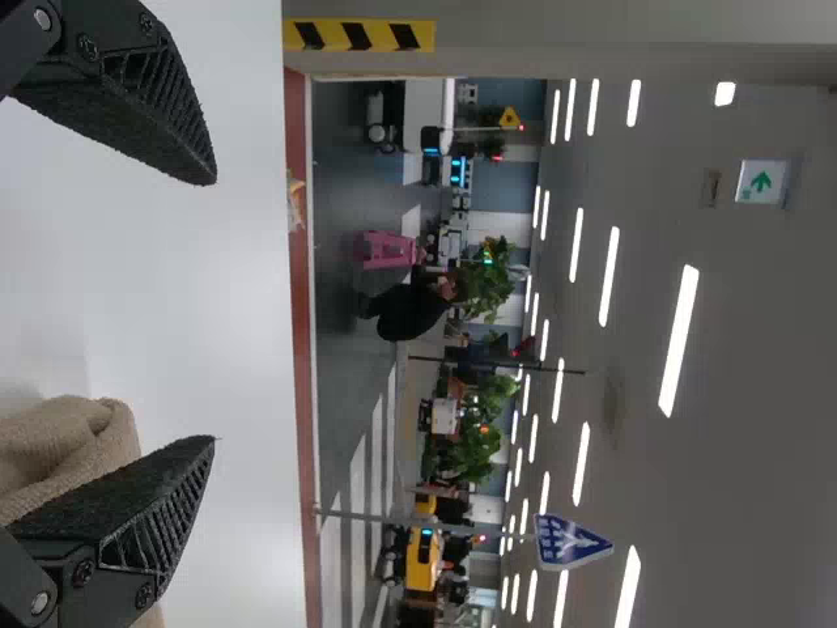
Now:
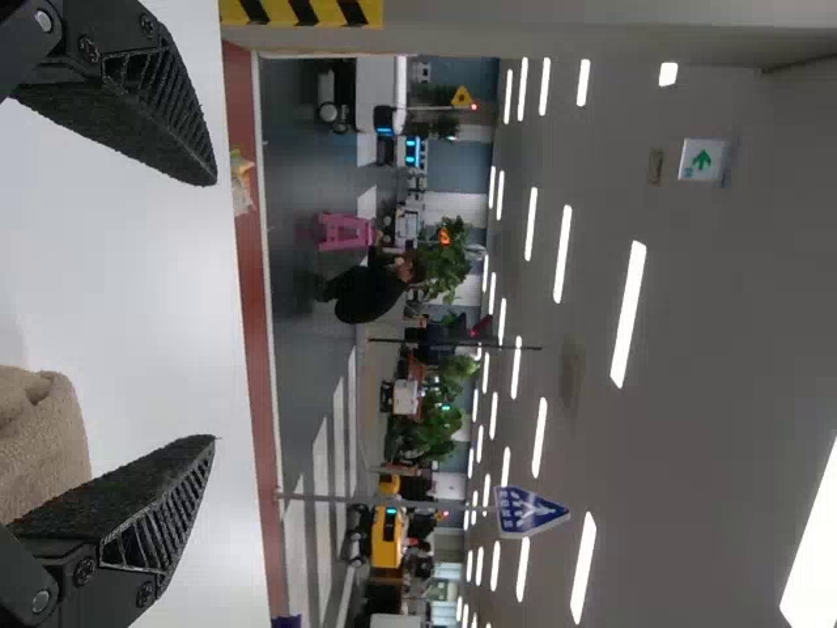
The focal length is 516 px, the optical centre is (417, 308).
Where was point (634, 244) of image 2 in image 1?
[686, 267]
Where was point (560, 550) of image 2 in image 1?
[603, 582]
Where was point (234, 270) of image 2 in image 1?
[287, 292]
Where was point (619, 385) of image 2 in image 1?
[667, 414]
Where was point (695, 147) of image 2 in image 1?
[754, 168]
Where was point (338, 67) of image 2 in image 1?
[387, 89]
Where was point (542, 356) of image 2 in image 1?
[585, 380]
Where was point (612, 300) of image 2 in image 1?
[661, 325]
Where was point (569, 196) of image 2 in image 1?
[617, 218]
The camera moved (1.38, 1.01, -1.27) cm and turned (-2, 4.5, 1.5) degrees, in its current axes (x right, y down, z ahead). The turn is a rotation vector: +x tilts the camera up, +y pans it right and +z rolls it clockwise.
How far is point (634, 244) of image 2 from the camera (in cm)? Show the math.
Same point in image 1: (686, 267)
Lens distortion: small
Without the rotation = (686, 267) rotated by (2, -4.5, -1.5) degrees = (636, 244)
Shift in x = 636 - 634 = 2 px, too small to triangulate
Depth ≈ 420.3 cm
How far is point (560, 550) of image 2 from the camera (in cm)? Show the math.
Same point in image 1: (603, 582)
Lens distortion: small
Without the rotation = (603, 582) rotated by (2, -4.5, -1.5) degrees = (562, 549)
Shift in x = 562 - 560 = 2 px, too small to triangulate
Depth ≈ 619.7 cm
